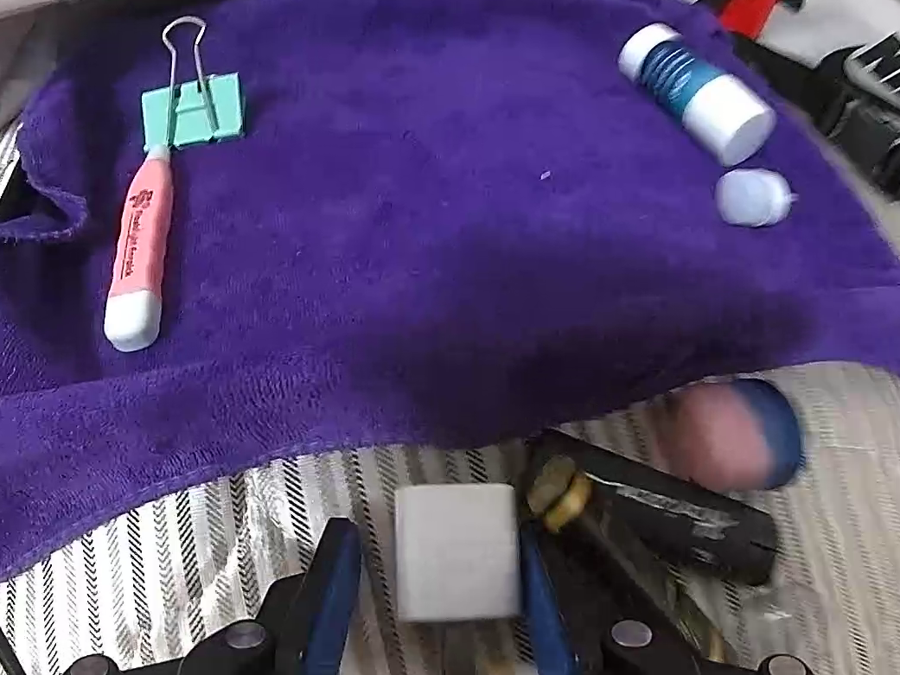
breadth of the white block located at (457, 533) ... 2.5 cm
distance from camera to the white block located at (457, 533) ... 10.4 cm
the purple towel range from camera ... 16.5 cm
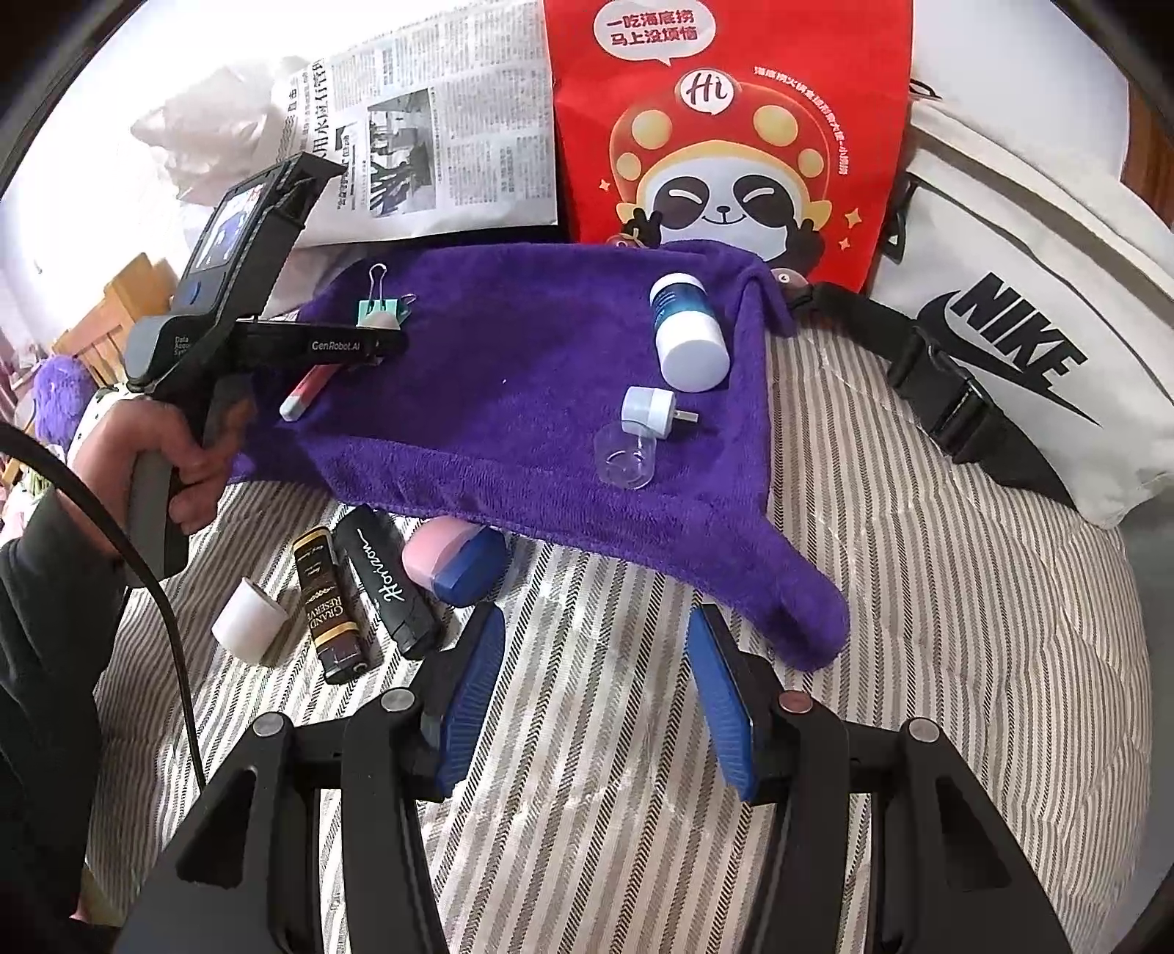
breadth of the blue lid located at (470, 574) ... 1.9 cm
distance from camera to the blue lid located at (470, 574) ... 16.4 cm
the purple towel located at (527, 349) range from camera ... 26.4 cm
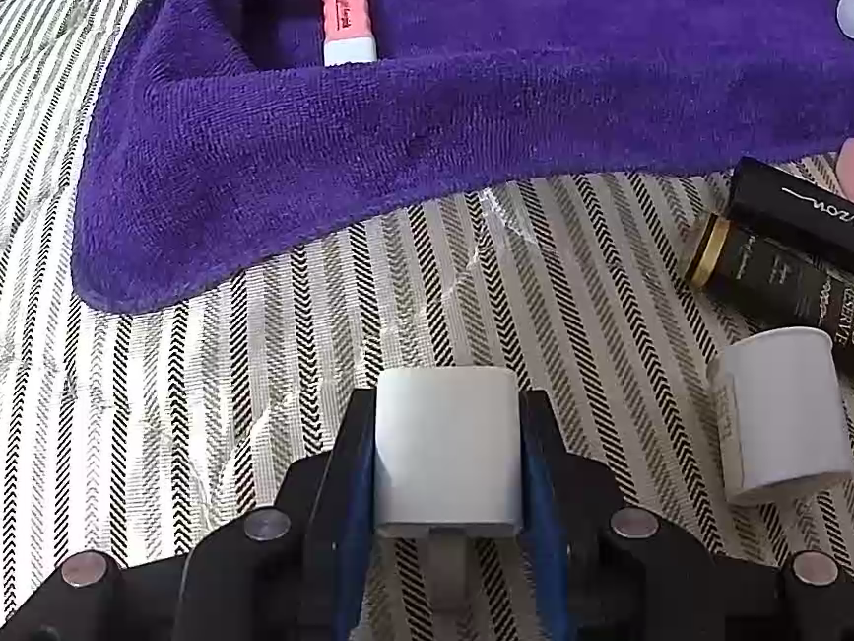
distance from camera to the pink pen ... 17.6 cm
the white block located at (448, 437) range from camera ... 10.1 cm
